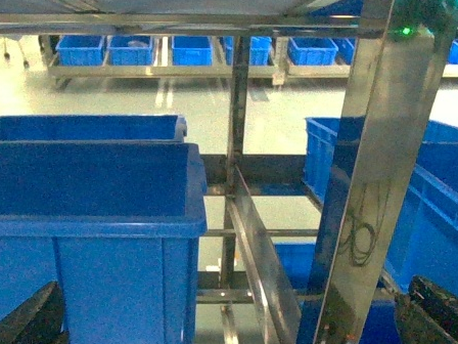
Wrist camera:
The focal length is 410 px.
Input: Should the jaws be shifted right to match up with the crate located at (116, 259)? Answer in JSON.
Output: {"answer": false}
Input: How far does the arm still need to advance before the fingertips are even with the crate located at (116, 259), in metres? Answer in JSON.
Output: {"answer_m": 0.227}
